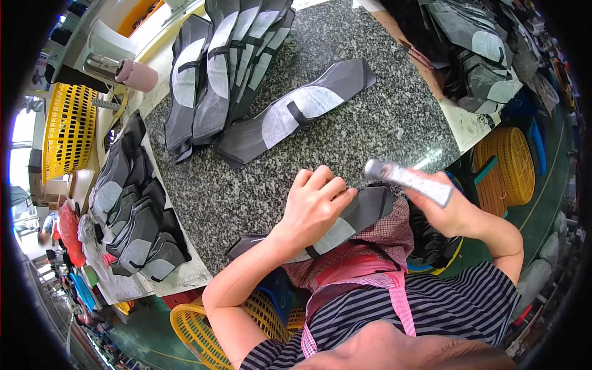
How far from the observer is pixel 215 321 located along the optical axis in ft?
0.770

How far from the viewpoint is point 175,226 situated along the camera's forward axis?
14.58 inches

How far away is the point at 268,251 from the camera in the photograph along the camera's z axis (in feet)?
0.901

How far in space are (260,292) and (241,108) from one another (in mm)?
749

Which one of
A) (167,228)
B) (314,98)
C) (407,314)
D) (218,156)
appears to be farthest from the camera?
(167,228)

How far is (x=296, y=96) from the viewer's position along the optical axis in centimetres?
28.3

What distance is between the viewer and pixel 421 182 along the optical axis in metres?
0.164

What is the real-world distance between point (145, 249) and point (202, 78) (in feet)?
1.357

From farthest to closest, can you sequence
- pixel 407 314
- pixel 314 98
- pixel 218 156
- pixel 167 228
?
pixel 167 228, pixel 218 156, pixel 314 98, pixel 407 314

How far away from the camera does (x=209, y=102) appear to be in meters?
0.284

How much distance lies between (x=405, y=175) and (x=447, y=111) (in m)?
0.277

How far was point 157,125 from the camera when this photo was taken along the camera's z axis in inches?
13.47

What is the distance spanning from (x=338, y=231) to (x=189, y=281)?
411 mm

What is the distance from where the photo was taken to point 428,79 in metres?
0.294

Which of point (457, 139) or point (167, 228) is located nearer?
point (457, 139)

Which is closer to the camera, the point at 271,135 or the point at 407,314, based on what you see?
the point at 407,314

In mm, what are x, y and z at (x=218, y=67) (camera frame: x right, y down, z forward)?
(-131, -178, 237)

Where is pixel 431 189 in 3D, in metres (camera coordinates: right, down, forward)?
(0.126, 0.008, 0.153)

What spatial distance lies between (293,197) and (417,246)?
753mm

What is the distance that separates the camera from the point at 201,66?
0.263 metres

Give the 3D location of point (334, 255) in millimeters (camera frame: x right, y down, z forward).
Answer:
(84, 193, 459)

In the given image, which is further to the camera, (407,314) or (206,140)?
(206,140)

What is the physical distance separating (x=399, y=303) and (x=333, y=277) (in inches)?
9.30
